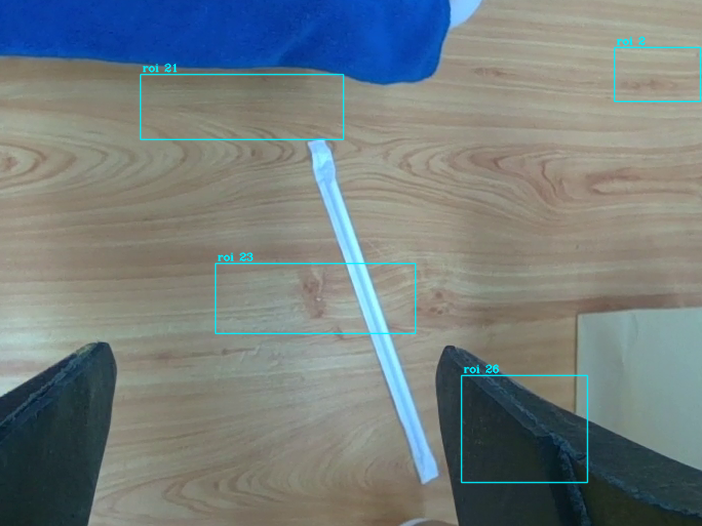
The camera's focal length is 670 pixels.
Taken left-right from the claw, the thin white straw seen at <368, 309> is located 2.3 inches right.
